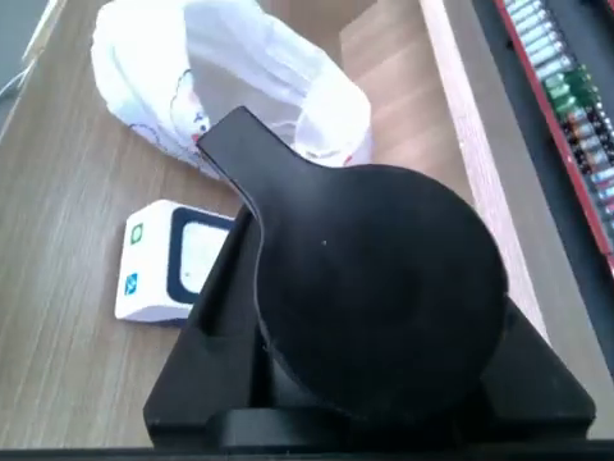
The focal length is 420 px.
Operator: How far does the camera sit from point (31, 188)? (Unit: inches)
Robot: 13 in
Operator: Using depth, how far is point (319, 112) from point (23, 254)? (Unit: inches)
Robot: 16 in
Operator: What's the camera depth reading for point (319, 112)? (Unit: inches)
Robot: 23 in
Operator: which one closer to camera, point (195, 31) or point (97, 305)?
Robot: point (97, 305)
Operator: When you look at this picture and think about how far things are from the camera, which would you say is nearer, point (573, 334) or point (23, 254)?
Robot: point (23, 254)
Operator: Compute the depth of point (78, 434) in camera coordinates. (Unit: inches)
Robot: 12 in
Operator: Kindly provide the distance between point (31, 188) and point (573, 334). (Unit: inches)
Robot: 18 in
